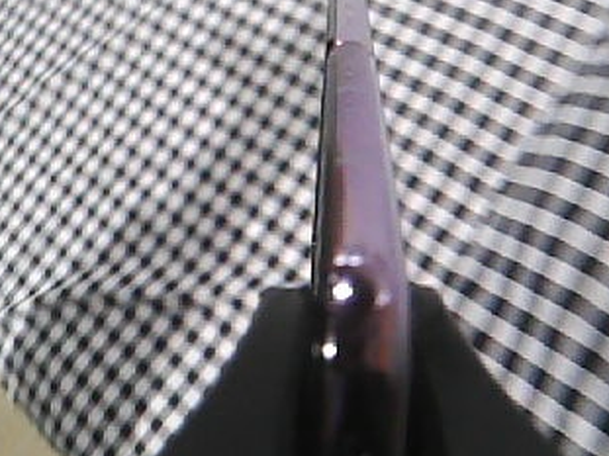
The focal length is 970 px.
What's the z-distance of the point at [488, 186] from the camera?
603 millimetres

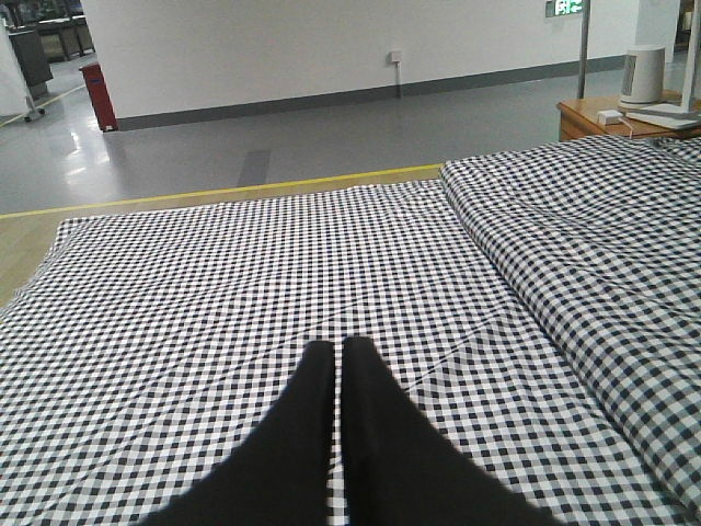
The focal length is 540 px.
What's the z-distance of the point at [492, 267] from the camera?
1008 millimetres

